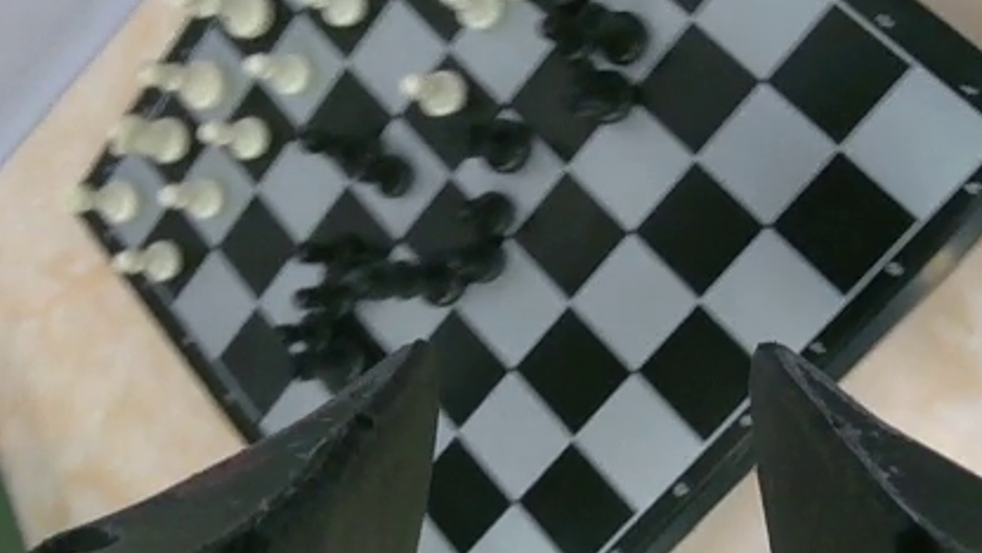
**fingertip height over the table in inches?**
6.2

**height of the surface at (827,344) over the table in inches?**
0.6

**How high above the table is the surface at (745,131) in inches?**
0.6

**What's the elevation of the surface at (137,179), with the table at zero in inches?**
0.7

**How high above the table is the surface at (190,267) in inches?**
0.6

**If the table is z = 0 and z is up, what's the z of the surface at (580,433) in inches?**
0.7

